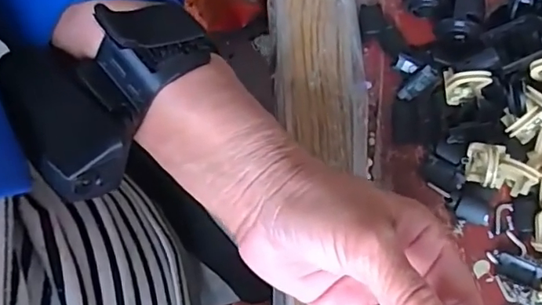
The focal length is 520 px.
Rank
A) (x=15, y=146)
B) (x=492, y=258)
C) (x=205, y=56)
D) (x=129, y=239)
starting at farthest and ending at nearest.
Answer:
(x=129, y=239)
(x=492, y=258)
(x=205, y=56)
(x=15, y=146)

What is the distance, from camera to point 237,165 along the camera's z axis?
8.58 inches

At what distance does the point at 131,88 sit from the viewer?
231mm

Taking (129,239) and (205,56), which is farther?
(129,239)

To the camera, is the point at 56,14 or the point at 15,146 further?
the point at 56,14

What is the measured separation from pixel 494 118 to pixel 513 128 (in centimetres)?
1.6

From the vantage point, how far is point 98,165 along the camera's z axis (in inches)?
8.36

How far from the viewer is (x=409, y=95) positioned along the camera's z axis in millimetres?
283

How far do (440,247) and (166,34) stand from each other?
0.476 ft

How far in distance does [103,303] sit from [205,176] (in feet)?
0.309

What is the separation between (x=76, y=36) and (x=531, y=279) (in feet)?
0.820

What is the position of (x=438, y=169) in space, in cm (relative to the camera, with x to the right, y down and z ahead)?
(9.2, 1.0, 27.6)

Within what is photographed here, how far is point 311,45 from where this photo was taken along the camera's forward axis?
0.277m

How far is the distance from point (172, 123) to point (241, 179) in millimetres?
40

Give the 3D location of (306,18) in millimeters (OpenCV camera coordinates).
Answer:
(20, -74, 281)

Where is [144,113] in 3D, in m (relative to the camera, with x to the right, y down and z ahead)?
(-0.054, -0.017, 0.232)

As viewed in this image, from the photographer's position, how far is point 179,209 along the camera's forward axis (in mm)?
369

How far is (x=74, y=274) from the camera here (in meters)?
0.257

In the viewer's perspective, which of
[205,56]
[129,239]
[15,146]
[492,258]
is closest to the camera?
[15,146]

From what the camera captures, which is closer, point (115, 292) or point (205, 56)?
point (205, 56)

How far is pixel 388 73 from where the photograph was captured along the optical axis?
288 mm

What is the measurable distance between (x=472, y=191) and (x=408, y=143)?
43 millimetres

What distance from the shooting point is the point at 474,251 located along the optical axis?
0.885 ft
